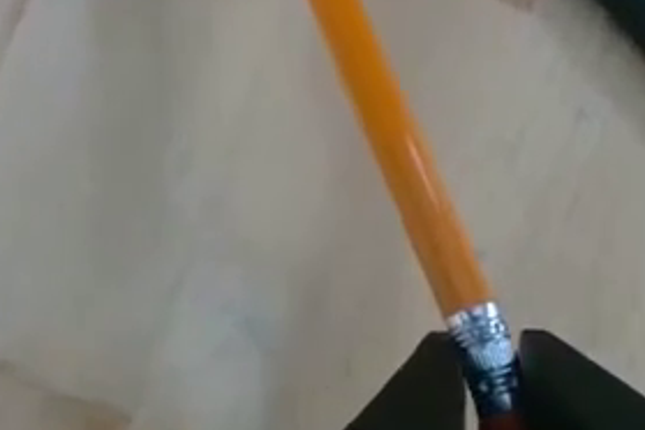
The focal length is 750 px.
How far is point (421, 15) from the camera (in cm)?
14.0
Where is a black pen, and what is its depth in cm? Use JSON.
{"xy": [639, 3], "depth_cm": 14.1}
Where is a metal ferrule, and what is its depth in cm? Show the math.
Position in the image: (475, 327)
Opposite edges: (470, 307), (506, 410)
Apparent size = sqrt((506 - 470)^2 + (410 - 307)^2) = 109 px
Real size: about 1.4 cm
Distance = focal length * real size / apparent size = 750 * 1.4 / 109 = 9.6 cm
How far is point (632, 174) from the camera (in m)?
0.141
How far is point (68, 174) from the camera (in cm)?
12.8
